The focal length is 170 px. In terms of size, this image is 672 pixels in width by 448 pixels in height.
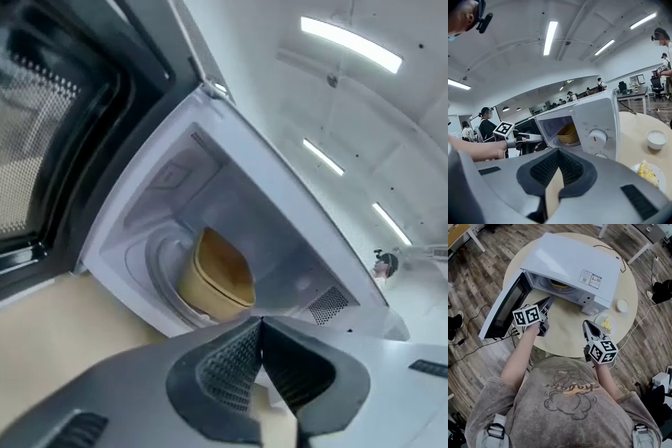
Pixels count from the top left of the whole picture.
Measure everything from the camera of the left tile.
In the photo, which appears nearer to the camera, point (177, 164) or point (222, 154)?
point (222, 154)

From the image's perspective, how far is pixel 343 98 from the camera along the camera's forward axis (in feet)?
6.687

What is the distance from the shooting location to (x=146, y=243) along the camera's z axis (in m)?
0.255

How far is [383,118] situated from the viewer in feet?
5.089

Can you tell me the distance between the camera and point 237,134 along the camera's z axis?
134 millimetres

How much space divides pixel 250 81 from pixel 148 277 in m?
3.665

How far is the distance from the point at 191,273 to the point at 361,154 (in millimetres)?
4095

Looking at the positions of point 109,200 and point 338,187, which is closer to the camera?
point 109,200

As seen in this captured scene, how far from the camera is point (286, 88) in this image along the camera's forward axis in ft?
9.763

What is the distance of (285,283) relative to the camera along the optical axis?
32.8cm

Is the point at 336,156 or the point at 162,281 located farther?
the point at 336,156

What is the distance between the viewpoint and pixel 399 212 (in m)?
2.646

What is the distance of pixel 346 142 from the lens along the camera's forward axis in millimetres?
2808

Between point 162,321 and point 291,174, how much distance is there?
218mm

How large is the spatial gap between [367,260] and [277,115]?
4.669 metres

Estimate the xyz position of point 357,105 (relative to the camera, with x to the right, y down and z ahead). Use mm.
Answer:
(2098, -2064, 1892)

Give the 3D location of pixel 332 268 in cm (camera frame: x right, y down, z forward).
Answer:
(11.3, 4.7, 14.7)
